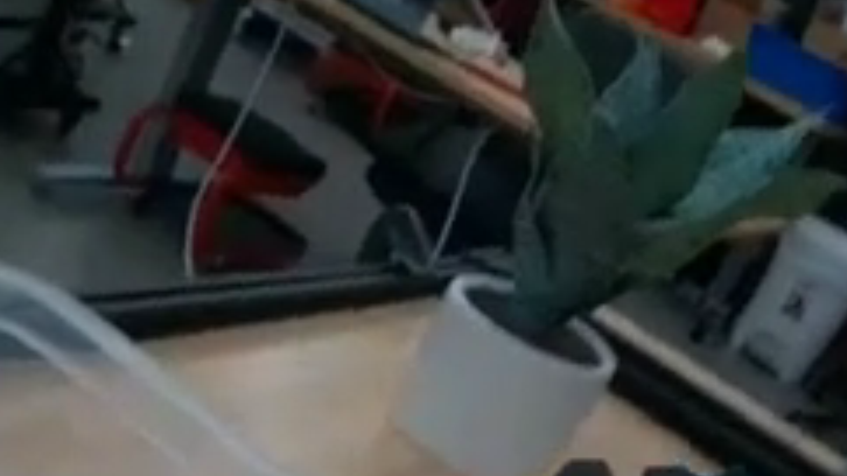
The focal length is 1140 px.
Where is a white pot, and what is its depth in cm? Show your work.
Position in the image: (495, 407)
Edges: (421, 343), (573, 428)
Size in the image = sqrt((573 - 421)^2 + (428 - 343)^2) = 174 px
True size: about 8.9 cm
Depth = focal length * true size / size in the image = 1140 * 8.9 / 174 = 58.3 cm
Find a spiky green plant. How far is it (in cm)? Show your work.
Position in the image: (656, 176)
Edges: (533, 172), (822, 199)
Size in the image = sqrt((822 - 533)^2 + (199 - 172)^2) = 290 px
True size: about 13.7 cm
Depth = focal length * true size / size in the image = 1140 * 13.7 / 290 = 53.9 cm
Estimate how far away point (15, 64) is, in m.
3.188
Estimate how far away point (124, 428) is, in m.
0.459
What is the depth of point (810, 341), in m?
4.708
